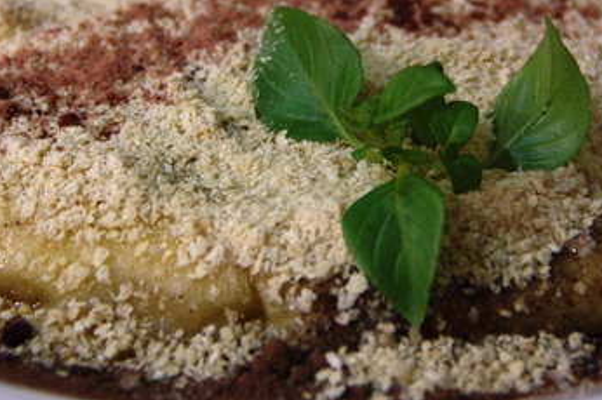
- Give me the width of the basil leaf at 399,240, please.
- The basil leaf at 399,240: about 1.6cm.
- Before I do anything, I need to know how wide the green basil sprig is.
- I'd estimate 5.8cm.
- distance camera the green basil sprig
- Depth: 31.5cm.
